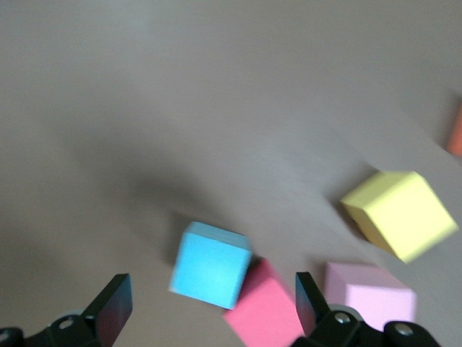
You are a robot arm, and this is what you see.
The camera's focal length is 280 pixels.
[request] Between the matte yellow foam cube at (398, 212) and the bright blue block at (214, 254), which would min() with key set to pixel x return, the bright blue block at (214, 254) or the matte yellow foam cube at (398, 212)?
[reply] The bright blue block
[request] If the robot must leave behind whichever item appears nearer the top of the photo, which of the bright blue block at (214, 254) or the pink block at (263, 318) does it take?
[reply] The pink block
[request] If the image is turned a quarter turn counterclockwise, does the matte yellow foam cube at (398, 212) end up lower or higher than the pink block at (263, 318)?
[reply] Higher
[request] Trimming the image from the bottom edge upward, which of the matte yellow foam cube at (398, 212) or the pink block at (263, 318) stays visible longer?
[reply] The matte yellow foam cube
